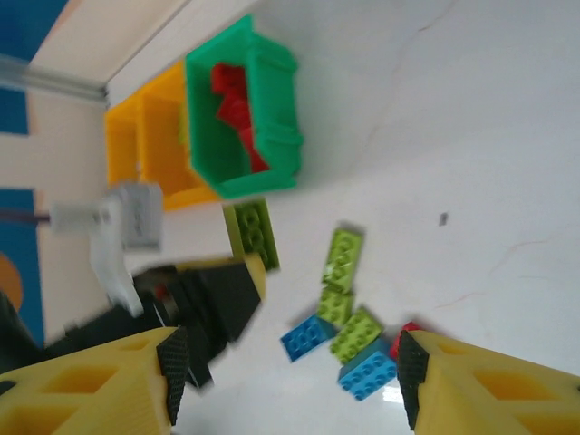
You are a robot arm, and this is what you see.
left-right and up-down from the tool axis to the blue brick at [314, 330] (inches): 1 right and 8 down
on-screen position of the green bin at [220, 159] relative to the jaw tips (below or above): above
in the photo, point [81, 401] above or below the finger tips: below
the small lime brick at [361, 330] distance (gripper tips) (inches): 11
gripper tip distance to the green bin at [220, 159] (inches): 15
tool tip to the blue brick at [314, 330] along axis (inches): 9
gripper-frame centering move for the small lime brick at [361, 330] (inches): 3 right and 8 down
